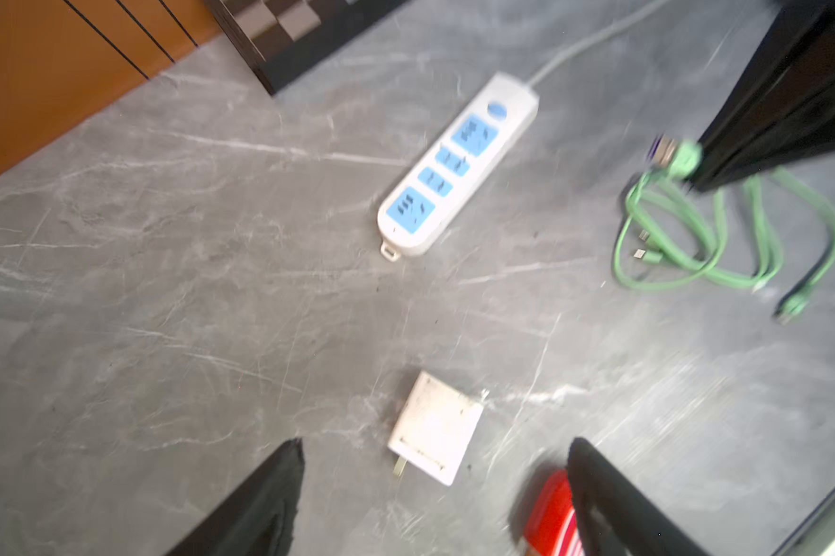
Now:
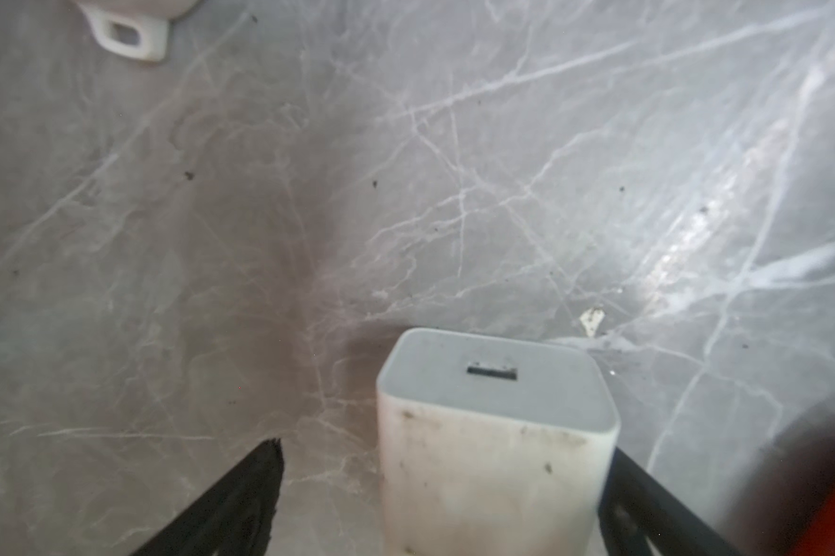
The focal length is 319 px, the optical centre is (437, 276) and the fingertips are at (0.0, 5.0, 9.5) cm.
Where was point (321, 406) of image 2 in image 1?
[370, 393]
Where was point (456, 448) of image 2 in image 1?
[437, 397]
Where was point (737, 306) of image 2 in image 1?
[525, 404]
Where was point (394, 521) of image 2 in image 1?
[403, 423]
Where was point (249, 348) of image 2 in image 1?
[355, 355]
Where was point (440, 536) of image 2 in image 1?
[417, 433]
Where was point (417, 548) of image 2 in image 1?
[405, 439]
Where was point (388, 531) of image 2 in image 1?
[397, 429]
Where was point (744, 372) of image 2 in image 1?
[524, 431]
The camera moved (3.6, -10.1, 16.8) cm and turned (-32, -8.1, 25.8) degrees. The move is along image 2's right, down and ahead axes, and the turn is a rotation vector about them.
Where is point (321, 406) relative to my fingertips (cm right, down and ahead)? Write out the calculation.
Match in image 1: (370, 393)
Lens distortion: small
With the camera's turn undone = (370, 393) rotated by (32, 8.1, -25.8) degrees = (433, 221)
Disparity in y = 221 - 406 = -185 px
Pixels from centre = 221 - 276 = -55 px
Depth = (focal length × move down - pixels from centre × move ahead) / disparity = (319 × (-10.1) - (-55) × 16.8) / (-185) = (-3221.9 - (-924)) / (-185) = -2297.9 / (-185) = 12.4 cm
Right of the camera ≈ -4.5 cm
Down from the camera ≈ 4.7 cm
From the fingertips = (right, down, depth) - fingertips = (-4.5, 4.7, 12.4) - (0.0, 5.0, 9.5) = (-4.5, -0.3, 2.9) cm
Between the fingers? no
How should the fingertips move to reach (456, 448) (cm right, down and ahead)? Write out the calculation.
Match in image 1: (437, 397)
Lens distortion: small
With the camera's turn undone = (437, 397) rotated by (32, 8.1, -25.8) degrees = (493, 197)
Disparity in y = 197 - 448 = -251 px
Pixels from centre = 197 - 276 = -79 px
Depth = (focal length × move down - pixels from centre × move ahead) / disparity = (319 × (-10.1) - (-79) × 16.8) / (-251) = (-3221.9 - (-1327.2)) / (-251) = -1894.7 / (-251) = 7.5 cm
Right of the camera ≈ 0.5 cm
Down from the camera ≈ 3.8 cm
From the fingertips = (right, down, depth) - fingertips = (0.5, 3.8, 7.5) - (0.0, 5.0, 9.5) = (0.5, -1.2, -2.0) cm
Between the fingers? no
